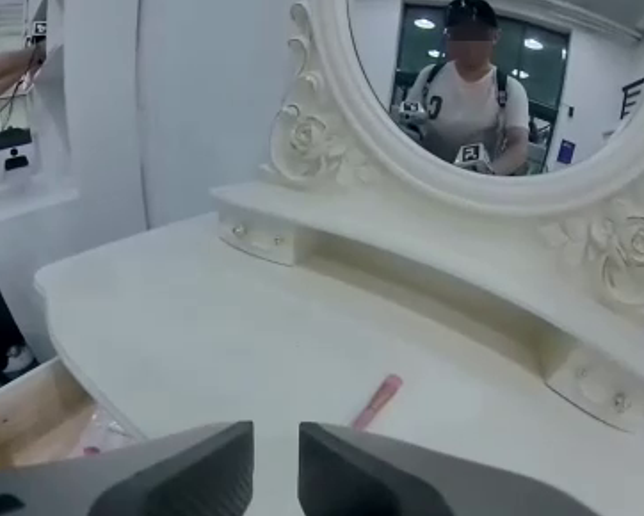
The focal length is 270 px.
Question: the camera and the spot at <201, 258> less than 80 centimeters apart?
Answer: yep

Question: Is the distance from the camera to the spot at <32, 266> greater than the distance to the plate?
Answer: I'd need a view that shows the plate, and this one doesn't.

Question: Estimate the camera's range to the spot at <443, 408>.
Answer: Approximately 22.3 centimeters.

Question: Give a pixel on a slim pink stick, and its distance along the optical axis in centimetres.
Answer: <376, 397>, 22.2 centimeters

